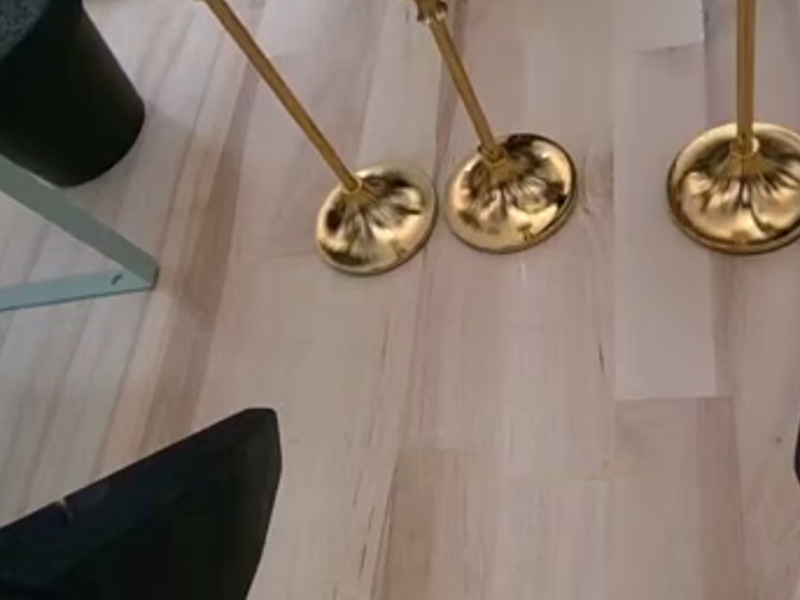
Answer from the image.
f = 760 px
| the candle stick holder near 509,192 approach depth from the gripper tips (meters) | 0.259 |
